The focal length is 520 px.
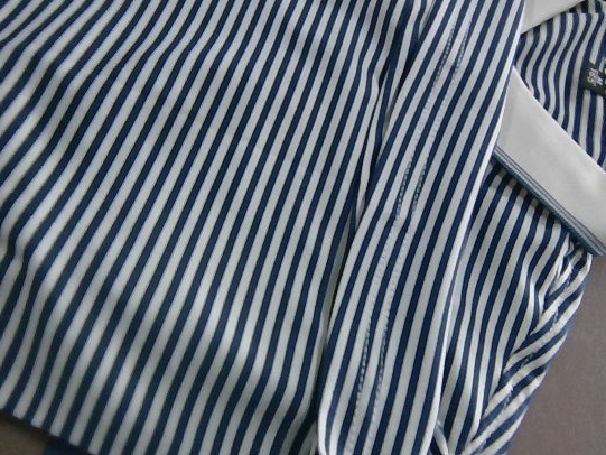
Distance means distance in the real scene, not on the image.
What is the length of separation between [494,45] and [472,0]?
2.7 cm

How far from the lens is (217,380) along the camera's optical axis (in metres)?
0.172

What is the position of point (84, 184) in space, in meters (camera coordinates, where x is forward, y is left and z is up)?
(0.183, 0.078, 0.015)

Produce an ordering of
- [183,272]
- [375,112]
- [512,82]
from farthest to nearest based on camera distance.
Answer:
[512,82] → [375,112] → [183,272]

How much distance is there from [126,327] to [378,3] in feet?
0.582

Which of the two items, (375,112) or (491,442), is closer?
(491,442)

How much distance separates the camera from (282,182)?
0.201 meters

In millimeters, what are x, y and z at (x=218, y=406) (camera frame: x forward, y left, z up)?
(172, 28, -59)

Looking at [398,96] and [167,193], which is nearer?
[167,193]

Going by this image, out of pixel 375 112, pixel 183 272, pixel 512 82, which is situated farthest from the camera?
pixel 512 82

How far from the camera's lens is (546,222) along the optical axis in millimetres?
221

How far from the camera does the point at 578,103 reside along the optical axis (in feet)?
0.847

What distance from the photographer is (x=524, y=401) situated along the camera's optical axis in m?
0.201

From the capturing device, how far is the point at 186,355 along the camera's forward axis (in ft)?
0.561

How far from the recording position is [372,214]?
0.200 metres

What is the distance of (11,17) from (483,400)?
23.0cm

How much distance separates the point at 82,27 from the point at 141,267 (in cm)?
10.1

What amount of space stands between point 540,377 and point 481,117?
10.8 centimetres

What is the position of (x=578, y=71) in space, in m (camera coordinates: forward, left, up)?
(0.263, -0.140, 0.080)

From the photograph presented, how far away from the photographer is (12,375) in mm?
160

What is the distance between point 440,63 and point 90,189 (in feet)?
0.509

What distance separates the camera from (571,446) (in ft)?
0.680

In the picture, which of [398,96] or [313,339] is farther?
[398,96]
